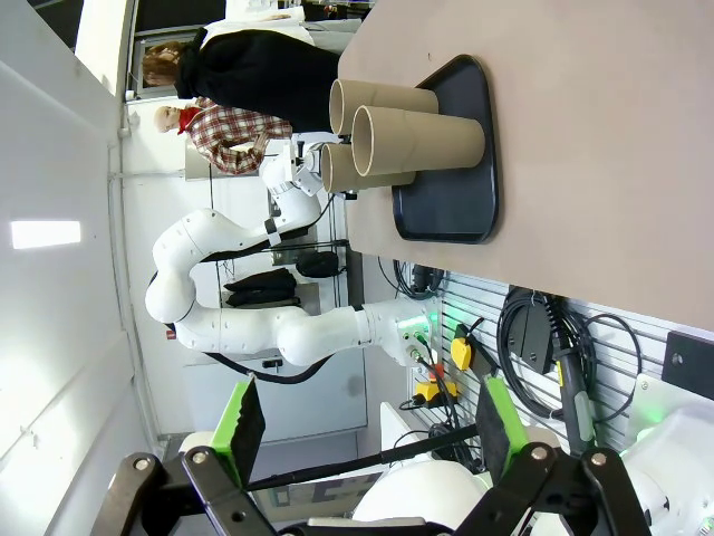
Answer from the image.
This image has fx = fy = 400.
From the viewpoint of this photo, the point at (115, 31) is 3.30 m away.
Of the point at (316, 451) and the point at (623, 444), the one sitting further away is the point at (316, 451).
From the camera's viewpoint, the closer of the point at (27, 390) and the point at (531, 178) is the point at (531, 178).
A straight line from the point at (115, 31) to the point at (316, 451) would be 5.34 m long.
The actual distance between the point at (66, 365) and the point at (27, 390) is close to 0.63 m.
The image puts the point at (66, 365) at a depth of 2.37 m.
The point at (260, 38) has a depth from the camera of 1.69 m.
